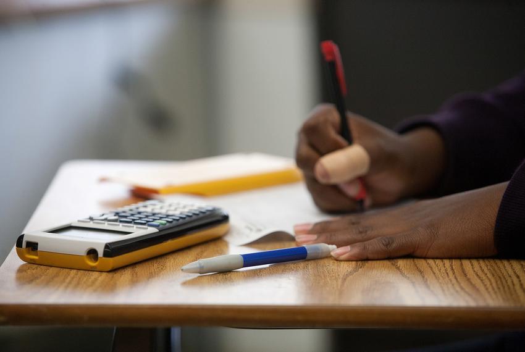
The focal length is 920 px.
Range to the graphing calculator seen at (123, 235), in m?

0.724 m

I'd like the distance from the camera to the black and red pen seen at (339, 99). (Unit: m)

0.926 m

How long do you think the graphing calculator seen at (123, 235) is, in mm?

170 mm

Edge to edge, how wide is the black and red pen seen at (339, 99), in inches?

0.4 in

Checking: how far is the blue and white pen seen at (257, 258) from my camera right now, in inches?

27.9 in

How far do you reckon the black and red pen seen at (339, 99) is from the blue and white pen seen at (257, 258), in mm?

271 mm

